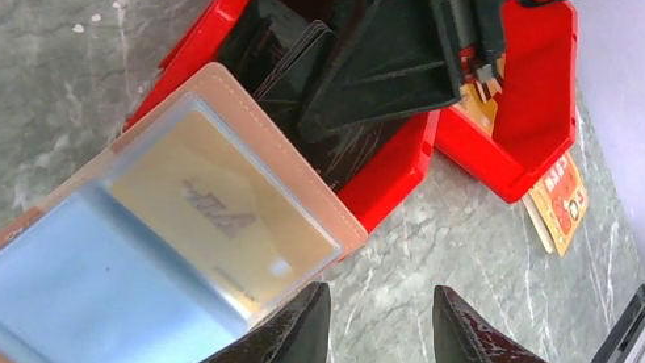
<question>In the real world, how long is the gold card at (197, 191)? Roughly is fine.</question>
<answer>9 cm.</answer>
